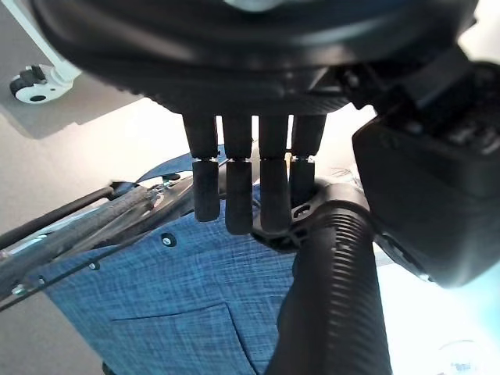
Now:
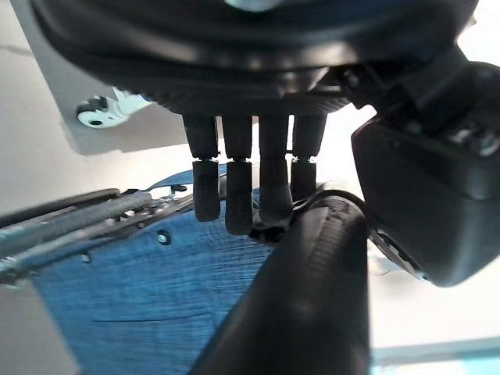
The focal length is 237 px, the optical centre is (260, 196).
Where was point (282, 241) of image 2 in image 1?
on the gripper
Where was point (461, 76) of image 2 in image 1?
on the gripper
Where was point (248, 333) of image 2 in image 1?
on the gripper
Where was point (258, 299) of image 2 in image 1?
on the gripper
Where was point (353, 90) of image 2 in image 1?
on the gripper
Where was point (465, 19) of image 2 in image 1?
on the gripper
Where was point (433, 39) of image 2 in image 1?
on the gripper
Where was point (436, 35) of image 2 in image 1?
on the gripper
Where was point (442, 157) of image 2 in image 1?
on the gripper
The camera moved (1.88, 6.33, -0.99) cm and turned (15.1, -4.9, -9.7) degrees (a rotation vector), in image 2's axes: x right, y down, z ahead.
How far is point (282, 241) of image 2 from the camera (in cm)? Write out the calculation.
Same point in image 1: it moves with the camera, so can't triangulate
Depth by eye ≈ 8.2 cm
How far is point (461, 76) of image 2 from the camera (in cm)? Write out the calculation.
Same point in image 1: it moves with the camera, so can't triangulate
Depth by eye ≈ 5.0 cm
